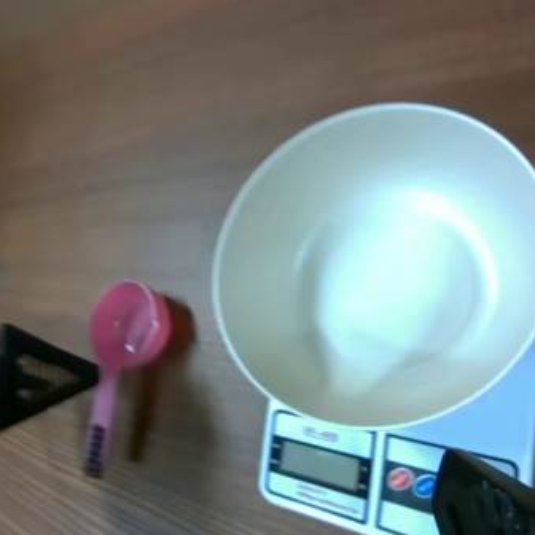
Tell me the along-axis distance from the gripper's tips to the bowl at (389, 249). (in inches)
The bowl at (389, 249): 8.9 inches.
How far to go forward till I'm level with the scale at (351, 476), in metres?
The scale at (351, 476): 0.164 metres.
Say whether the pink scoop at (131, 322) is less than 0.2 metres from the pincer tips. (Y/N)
N
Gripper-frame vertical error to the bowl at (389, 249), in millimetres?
It's 41 millimetres down in the gripper's frame.
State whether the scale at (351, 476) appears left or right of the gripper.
Easy: right.
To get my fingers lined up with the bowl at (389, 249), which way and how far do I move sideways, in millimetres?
About 117 millimetres right.
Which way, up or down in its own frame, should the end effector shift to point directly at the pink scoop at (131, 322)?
Move down.
